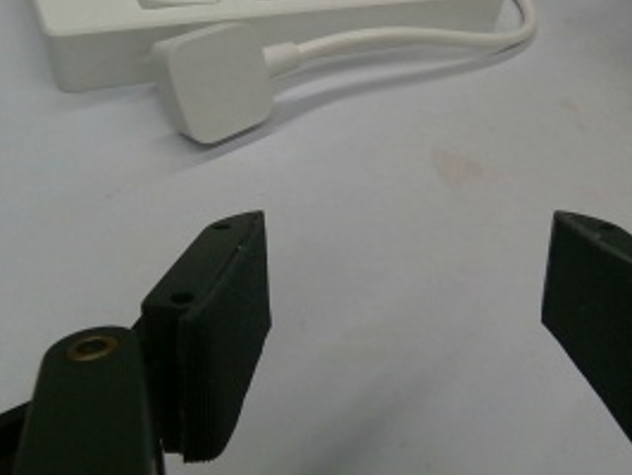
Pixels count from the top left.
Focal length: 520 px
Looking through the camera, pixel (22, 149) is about 0.186 meters away.
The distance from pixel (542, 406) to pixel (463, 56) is 0.180 meters.
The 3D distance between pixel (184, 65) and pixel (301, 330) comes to 0.094 meters.
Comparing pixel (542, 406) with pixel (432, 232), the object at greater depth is pixel (432, 232).
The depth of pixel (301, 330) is 0.155 meters.
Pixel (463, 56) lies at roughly 0.257 meters from the camera.
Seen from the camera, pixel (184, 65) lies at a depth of 0.175 meters.
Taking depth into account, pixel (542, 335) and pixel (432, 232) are 0.052 meters apart.
